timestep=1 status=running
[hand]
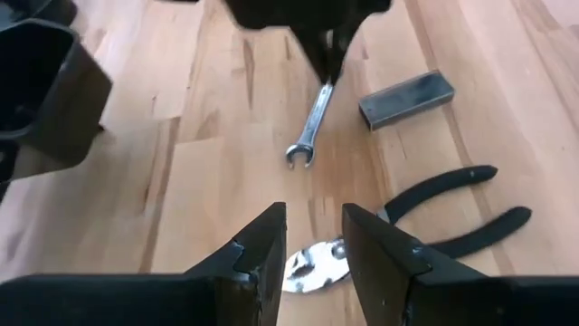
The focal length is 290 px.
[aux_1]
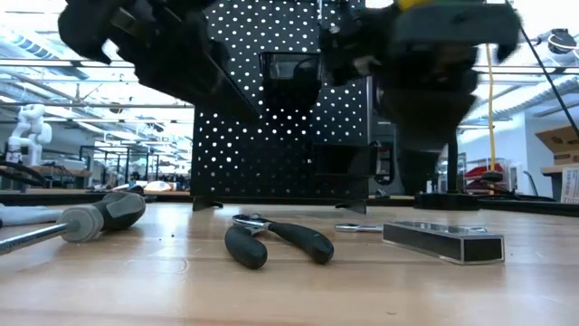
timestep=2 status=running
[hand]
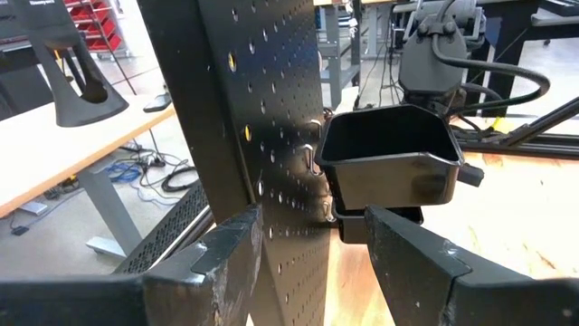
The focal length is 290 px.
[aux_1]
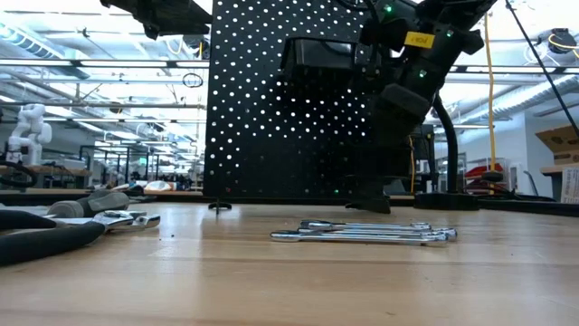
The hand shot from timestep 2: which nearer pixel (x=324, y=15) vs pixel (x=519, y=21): pixel (x=519, y=21)
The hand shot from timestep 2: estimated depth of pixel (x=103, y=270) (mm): 1531
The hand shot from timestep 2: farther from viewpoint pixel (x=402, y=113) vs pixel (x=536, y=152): pixel (x=536, y=152)
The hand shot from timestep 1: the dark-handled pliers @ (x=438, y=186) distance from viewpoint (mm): 188
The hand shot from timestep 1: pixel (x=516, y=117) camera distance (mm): 204
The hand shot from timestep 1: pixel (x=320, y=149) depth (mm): 227
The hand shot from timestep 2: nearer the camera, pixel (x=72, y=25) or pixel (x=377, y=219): pixel (x=377, y=219)
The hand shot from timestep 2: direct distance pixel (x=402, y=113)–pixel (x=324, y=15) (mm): 2052
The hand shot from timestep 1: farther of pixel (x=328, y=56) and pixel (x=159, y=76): pixel (x=159, y=76)
